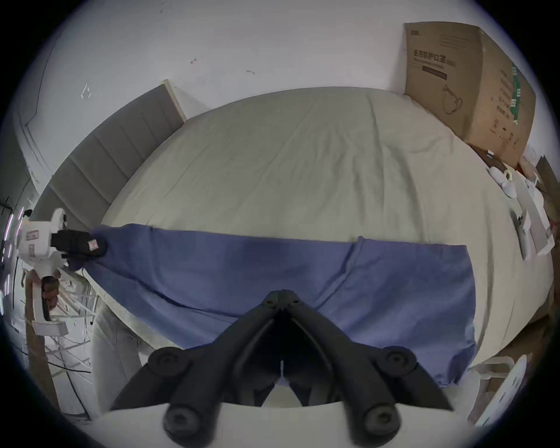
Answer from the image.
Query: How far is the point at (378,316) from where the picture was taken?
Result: The camera is 0.127m from the point at (378,316).
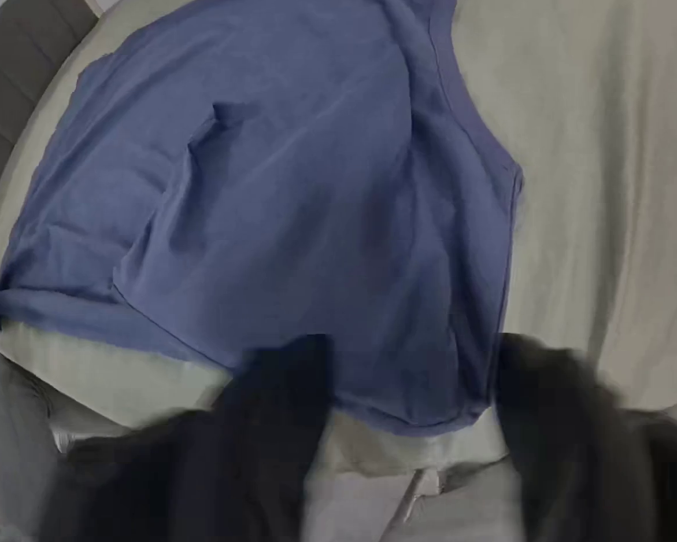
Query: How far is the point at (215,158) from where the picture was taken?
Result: The camera is 0.251m from the point at (215,158).
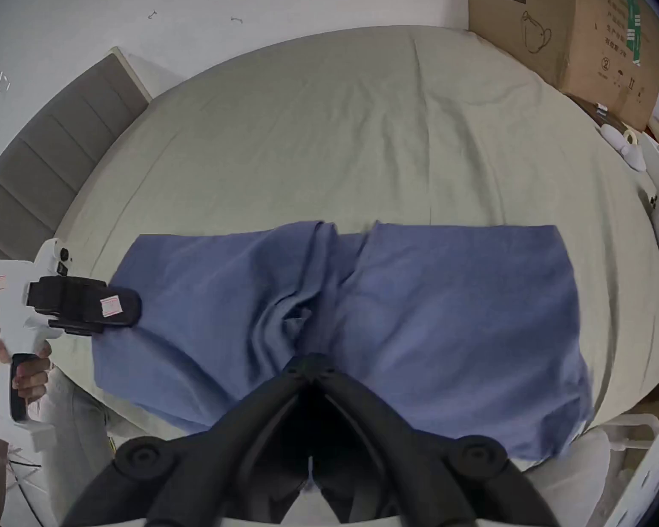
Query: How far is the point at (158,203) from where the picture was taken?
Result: The camera is 0.301m from the point at (158,203).
